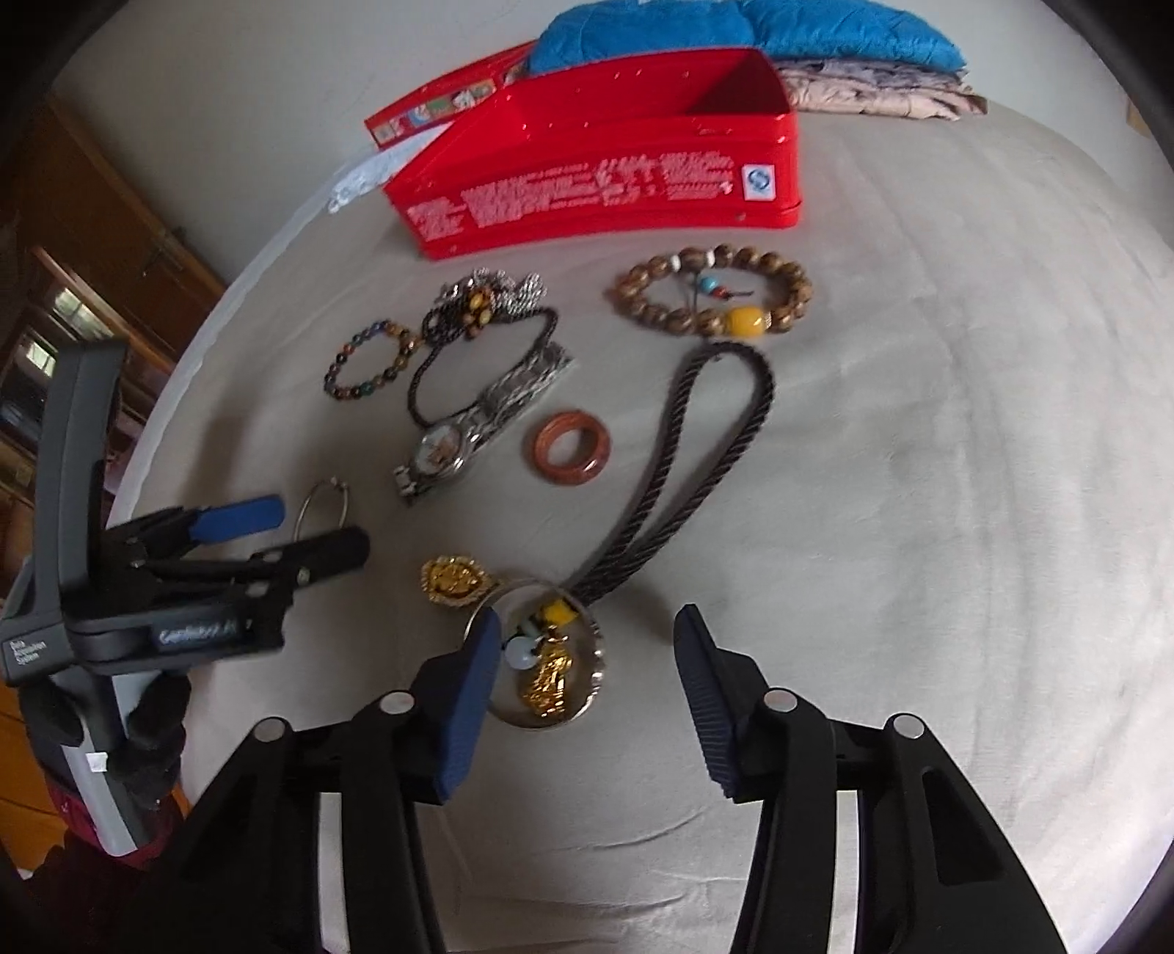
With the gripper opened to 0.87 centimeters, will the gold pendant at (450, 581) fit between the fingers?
no

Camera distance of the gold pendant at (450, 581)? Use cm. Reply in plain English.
Relative to the camera, the gold pendant at (450, 581) sits at a depth of 15.6 centimeters.

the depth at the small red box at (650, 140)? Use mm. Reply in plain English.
The camera sees the small red box at (650, 140) at a depth of 165 millimeters.

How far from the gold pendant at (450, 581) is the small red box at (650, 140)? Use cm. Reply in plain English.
The vector from the small red box at (650, 140) to the gold pendant at (450, 581) has a length of 21.8 centimeters.

